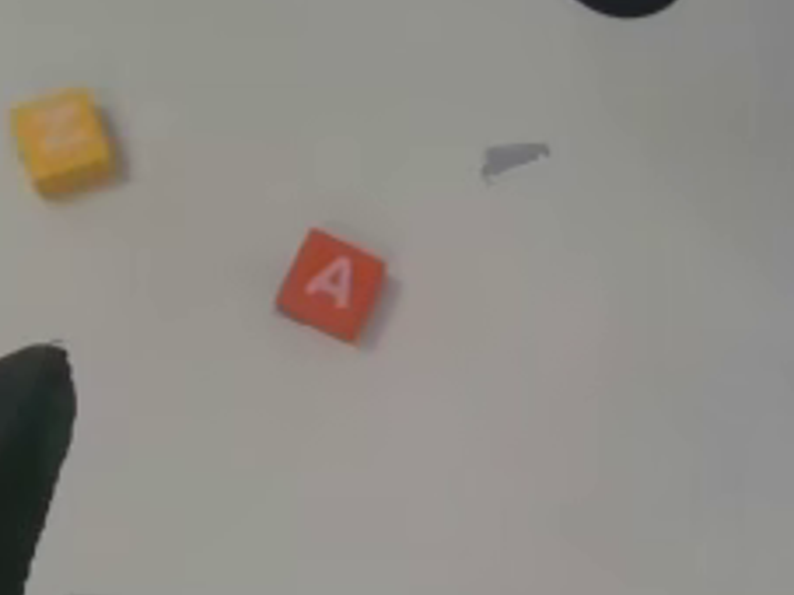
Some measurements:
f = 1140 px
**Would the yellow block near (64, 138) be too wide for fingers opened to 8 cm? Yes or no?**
No

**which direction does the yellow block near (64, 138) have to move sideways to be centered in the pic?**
Right

